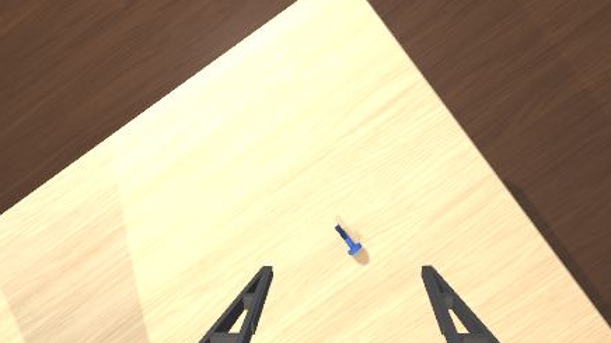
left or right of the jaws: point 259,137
Left.
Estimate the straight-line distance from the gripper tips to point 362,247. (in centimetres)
20.5 centimetres.
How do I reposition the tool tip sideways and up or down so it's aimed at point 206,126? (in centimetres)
Left 13.7 centimetres / up 1.8 centimetres.
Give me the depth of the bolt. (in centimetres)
34.6 centimetres.
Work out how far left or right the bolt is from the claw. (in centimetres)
Right 0.3 centimetres.
